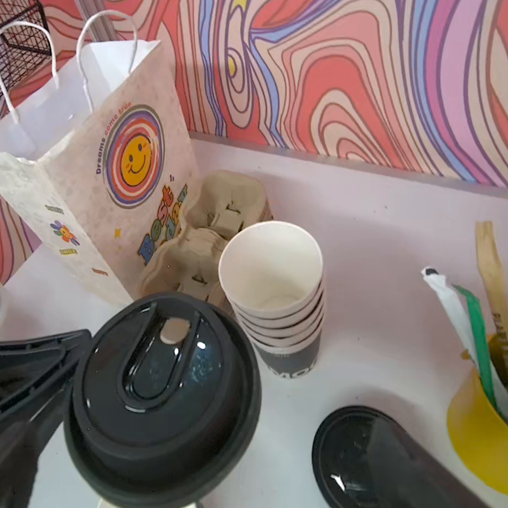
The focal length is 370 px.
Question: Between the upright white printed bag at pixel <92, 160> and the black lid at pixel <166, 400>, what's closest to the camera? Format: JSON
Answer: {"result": "black lid"}

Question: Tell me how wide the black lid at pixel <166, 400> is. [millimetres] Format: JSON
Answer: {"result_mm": 78}

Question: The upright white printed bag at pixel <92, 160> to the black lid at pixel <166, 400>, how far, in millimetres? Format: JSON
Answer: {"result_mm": 290}

